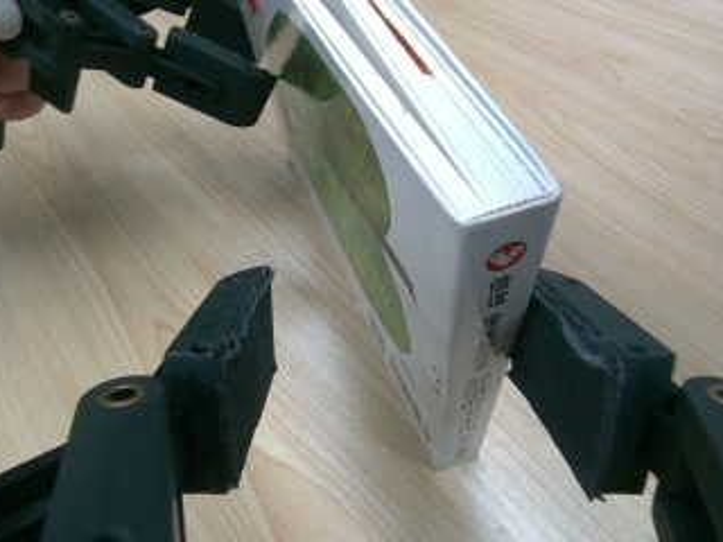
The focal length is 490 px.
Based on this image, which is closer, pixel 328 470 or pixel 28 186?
pixel 328 470

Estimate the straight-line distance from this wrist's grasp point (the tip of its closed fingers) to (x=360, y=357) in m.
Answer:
0.088

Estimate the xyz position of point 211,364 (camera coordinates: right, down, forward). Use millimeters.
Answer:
(-21, 13, 68)

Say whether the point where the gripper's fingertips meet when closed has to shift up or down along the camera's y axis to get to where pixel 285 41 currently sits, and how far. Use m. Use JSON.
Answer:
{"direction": "up", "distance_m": 0.076}

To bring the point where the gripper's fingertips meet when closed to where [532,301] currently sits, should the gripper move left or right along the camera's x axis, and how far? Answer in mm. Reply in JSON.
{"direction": "right", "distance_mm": 24}

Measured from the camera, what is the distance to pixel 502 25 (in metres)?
0.333

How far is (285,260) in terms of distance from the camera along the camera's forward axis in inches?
8.96

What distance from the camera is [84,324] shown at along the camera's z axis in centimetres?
21.5

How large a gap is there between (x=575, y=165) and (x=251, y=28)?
16.7 centimetres

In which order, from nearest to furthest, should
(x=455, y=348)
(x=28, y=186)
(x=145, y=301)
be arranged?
(x=455, y=348) < (x=145, y=301) < (x=28, y=186)

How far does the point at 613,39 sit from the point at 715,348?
21.9 cm

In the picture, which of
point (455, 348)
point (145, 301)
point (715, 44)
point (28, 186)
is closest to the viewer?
point (455, 348)

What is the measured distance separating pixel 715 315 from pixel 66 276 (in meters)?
0.284

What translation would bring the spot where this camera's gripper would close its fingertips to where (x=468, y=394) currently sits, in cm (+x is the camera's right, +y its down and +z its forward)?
(1.9, 2.4, 0.8)

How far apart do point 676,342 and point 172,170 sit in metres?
0.255

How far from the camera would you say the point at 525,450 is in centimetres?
17.0

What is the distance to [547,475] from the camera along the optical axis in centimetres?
16.5

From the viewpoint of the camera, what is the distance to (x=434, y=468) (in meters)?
0.169

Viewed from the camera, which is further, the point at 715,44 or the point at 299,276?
the point at 715,44

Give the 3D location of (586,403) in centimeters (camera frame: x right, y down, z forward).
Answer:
(3.5, 2.1, 7.6)

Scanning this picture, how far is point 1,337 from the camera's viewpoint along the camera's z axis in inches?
8.41

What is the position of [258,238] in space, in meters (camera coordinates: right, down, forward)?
(-0.050, -0.016, 0.237)

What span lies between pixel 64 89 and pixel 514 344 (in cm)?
16.1

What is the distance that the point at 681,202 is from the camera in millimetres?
230

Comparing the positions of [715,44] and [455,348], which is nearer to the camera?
[455,348]

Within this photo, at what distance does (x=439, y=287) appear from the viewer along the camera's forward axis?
7.7 centimetres

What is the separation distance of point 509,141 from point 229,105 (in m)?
0.137
